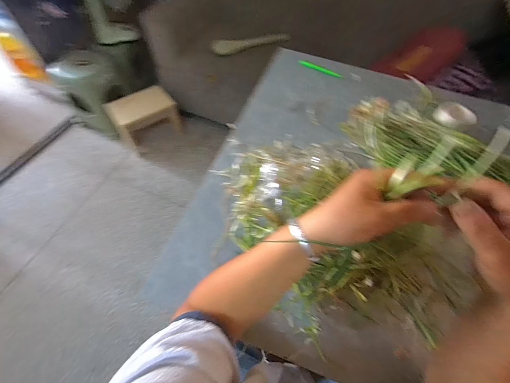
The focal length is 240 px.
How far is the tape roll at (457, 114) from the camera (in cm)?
60.2
